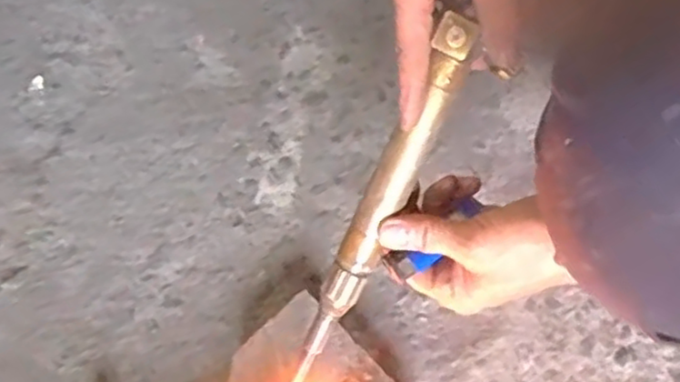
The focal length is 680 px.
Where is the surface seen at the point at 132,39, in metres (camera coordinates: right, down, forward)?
(-0.209, -0.153, 0.711)

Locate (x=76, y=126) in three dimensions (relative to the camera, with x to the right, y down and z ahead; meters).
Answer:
(-0.256, -0.063, 0.693)

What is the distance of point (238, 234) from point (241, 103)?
0.129m

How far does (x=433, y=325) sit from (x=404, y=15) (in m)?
0.284

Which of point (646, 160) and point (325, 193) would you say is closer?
point (646, 160)

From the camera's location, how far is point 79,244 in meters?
0.663

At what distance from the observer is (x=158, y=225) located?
646mm

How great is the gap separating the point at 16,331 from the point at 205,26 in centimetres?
33.5

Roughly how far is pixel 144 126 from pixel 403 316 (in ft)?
1.015

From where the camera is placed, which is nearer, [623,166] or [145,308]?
[623,166]

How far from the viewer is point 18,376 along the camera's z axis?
0.642 meters

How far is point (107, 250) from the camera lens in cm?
65.4

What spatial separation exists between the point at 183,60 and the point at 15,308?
0.912 feet

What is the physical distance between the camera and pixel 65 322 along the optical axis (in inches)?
25.38

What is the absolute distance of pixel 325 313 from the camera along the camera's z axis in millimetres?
462

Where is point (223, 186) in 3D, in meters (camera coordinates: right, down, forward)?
(-0.107, -0.004, 0.644)

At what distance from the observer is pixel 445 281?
43.6cm

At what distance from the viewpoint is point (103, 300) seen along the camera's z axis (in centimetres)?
64.5

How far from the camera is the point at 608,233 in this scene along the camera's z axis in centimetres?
20.3

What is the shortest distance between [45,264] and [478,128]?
0.422m

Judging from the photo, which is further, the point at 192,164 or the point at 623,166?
the point at 192,164
